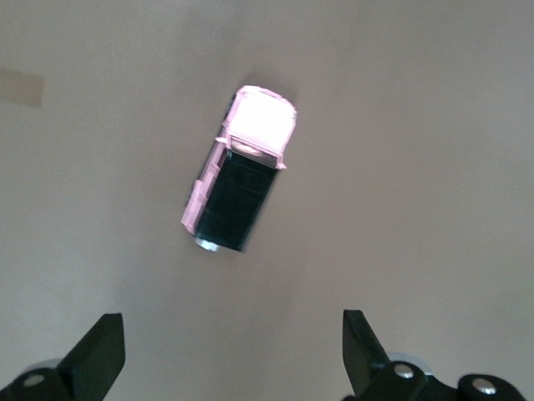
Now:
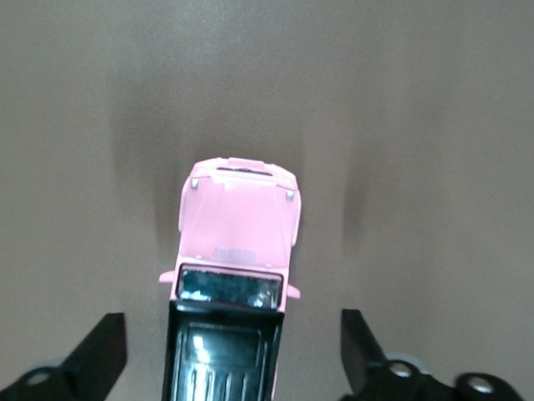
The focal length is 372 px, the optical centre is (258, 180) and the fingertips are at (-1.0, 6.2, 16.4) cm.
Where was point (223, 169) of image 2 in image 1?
[261, 92]
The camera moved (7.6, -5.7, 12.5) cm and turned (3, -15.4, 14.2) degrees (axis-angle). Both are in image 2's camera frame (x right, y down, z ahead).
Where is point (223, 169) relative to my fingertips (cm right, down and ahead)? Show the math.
In image 1: (261, 92)
Lens distortion: small
Without the rotation = (261, 92) rotated by (-3, 15.4, -14.2) degrees = (342, 99)
Shift in x = 342 - 223 = 119 px
Pixels from centre = 342 - 258 = 84 px
Depth = (focal length * move right - pixels from centre * move ahead) / shift = (372 * 7.6 - 84 * 12.5) / 119 = (2827.2 - 1050) / 119 = 1777.2 / 119 = 14.9 cm
Right of the camera = (x - centre x) * depth / focal length = (223 - 258) * 14.9 / 372 = -1.4 cm
Down from the camera = (y - centre y) * depth / focal length = (169 - 180) * 14.9 / 372 = -0.4 cm
Offset = (right, down, depth) - fingertips = (-1.4, -0.4, 14.9) - (-1.0, 6.2, 16.4) = (-0.4, -6.6, -1.5) cm
Between the fingers? no
